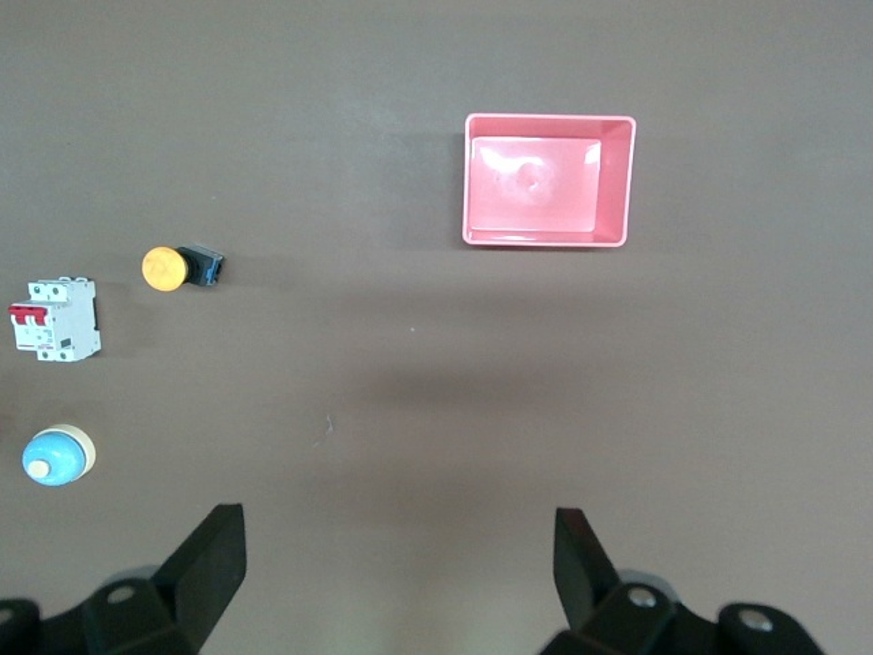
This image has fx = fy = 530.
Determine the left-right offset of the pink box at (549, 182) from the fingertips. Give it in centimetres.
right 12.2 centimetres
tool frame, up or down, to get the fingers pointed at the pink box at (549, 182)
up
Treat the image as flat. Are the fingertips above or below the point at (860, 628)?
above
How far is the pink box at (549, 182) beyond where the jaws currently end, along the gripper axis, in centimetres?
37.7 centimetres
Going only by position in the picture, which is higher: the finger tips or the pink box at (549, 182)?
the pink box at (549, 182)
